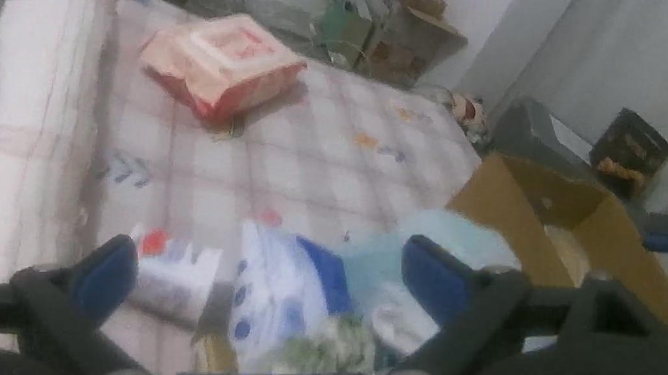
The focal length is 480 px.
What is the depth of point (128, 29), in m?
0.547
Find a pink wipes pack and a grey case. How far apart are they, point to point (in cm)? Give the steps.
Pink wipes pack: pixel (224, 65), depth ≈ 48.5 cm
Grey case: pixel (543, 129), depth ≈ 120.7 cm
Gap across the image ≈ 81.6 cm
Depth gap = 120.7 - 48.5 = 72.2 cm
Straight-line distance = sqrt(gap across the image^2 + depth gap^2) = sqrt(81.6^2 + 72.2^2) = 109.0 cm
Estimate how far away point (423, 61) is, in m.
1.904
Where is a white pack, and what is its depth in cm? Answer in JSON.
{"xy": [169, 281], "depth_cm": 28.0}
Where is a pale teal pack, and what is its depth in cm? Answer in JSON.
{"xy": [465, 234], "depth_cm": 34.4}
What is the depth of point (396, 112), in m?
0.698
